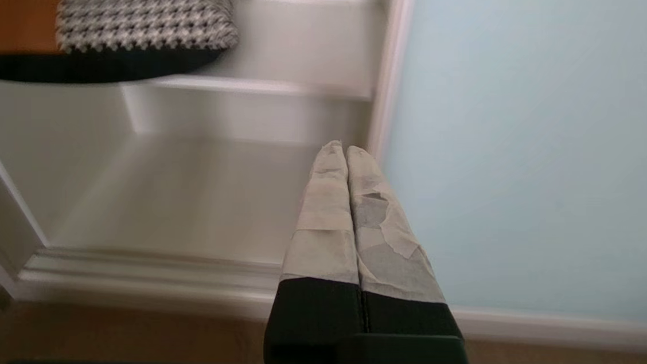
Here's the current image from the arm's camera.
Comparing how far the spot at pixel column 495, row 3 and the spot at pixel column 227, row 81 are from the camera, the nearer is the spot at pixel column 495, row 3.
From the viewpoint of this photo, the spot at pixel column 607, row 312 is 82.2 centimeters away.
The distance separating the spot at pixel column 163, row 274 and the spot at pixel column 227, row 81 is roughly 48.0 centimeters.
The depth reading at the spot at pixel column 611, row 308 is 81.2 centimeters.
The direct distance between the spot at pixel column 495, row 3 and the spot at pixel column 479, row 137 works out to 18.3 centimeters.
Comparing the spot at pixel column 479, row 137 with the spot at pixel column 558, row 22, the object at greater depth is the spot at pixel column 479, row 137.
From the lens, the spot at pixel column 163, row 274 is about 80.9 centimeters away.
